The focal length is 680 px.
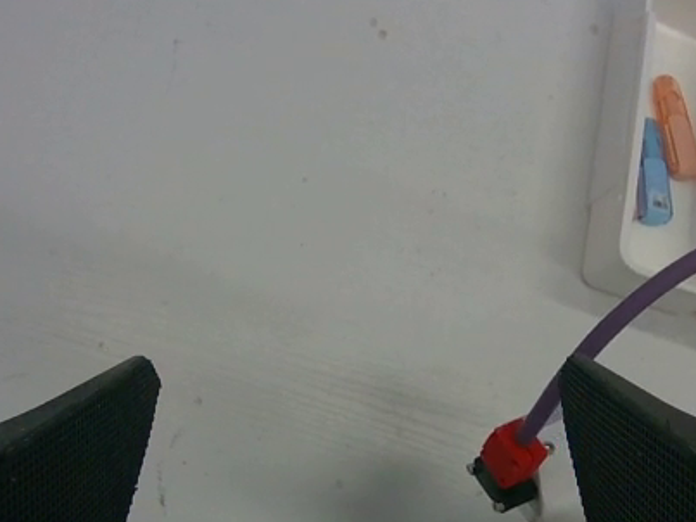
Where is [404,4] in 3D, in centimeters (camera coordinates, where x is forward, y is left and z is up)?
(50.2, -4.2, 18.8)

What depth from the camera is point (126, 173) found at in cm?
41.5

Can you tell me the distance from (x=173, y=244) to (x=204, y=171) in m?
0.052

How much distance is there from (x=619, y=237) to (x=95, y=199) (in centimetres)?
31.4

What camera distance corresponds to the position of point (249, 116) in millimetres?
445

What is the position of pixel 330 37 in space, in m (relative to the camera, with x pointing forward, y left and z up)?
(0.479, 0.011, 0.155)

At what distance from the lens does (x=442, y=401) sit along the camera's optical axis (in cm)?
40.7

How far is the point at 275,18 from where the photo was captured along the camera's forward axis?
47.4 centimetres

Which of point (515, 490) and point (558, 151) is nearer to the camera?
point (515, 490)

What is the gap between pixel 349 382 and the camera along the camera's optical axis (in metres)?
0.400

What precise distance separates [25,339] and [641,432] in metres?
0.349

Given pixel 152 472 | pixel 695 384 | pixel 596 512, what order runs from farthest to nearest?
1. pixel 695 384
2. pixel 152 472
3. pixel 596 512

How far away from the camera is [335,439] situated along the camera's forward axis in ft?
1.269

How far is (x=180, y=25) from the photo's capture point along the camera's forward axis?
0.457m

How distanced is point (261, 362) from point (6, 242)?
157 millimetres

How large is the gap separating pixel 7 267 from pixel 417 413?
0.248 meters

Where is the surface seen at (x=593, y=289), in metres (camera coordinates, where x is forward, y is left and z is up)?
(0.455, -0.169, -0.020)

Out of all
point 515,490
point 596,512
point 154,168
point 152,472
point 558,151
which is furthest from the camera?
point 558,151

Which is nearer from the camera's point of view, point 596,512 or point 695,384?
point 596,512

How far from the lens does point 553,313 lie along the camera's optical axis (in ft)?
1.453

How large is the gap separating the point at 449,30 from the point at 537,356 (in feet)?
0.815

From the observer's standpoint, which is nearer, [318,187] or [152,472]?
[152,472]

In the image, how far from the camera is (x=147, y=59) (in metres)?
0.444
